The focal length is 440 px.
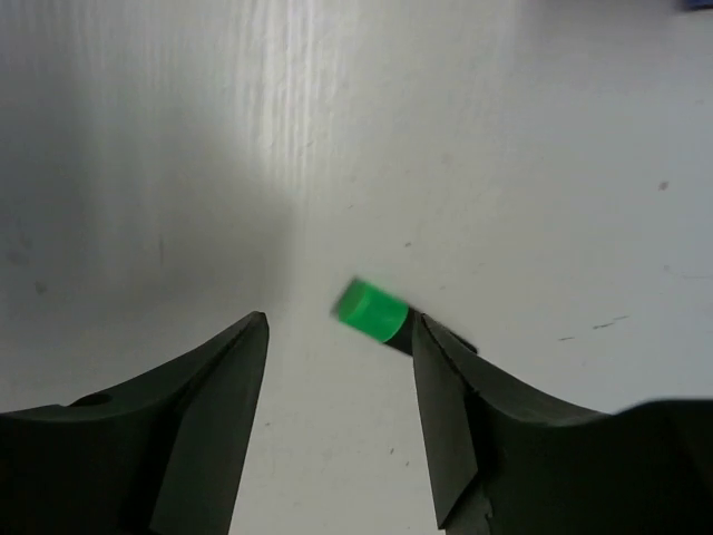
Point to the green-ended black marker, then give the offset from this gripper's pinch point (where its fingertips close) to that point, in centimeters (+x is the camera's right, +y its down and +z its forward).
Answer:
(374, 311), offset (1.6, 0.4, 8.9)

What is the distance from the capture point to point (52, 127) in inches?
6.66

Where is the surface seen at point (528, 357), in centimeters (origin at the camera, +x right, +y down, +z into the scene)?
(12.8, 6.2, 32.3)

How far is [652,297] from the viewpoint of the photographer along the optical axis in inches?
13.73

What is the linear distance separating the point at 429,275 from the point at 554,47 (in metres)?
0.14

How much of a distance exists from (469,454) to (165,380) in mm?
60

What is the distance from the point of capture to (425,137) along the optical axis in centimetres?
22.6

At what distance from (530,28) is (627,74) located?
78 millimetres

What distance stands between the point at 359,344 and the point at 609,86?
8.39 inches

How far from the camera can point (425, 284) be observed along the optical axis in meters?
0.26

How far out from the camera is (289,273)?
22.9cm

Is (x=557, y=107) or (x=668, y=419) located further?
(x=557, y=107)

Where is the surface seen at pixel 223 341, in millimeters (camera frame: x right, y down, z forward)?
(-35, 18, 113)

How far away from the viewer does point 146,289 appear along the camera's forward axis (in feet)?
0.68

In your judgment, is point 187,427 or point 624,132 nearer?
point 187,427

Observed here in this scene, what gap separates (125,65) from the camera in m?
0.17

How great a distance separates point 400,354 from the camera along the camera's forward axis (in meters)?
0.28

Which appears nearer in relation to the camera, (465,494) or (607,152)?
(465,494)
